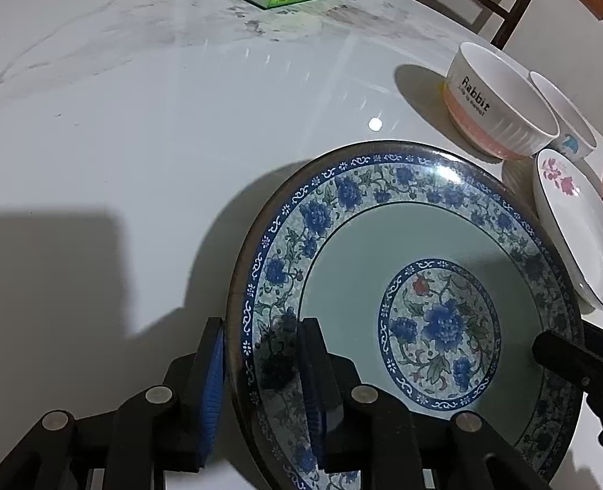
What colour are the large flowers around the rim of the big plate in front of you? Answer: The large flowers around the rim are blue.
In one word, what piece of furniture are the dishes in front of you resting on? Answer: Table
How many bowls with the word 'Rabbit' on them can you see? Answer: Just one
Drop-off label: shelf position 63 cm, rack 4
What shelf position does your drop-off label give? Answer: The label gives a shelf position of 63 cm.
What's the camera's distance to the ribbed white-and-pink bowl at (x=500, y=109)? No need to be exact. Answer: 0.21 m
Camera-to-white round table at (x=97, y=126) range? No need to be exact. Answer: 0.17 m
